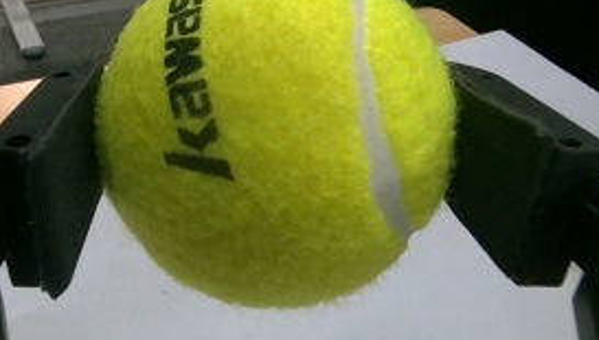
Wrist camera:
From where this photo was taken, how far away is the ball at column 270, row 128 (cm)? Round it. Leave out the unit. 7
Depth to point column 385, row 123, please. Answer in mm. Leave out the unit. 77
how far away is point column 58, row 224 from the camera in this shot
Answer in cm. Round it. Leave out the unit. 8
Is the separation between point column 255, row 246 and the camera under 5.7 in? yes
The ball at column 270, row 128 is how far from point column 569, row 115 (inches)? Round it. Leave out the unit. 21
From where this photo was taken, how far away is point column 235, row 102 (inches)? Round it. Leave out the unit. 3
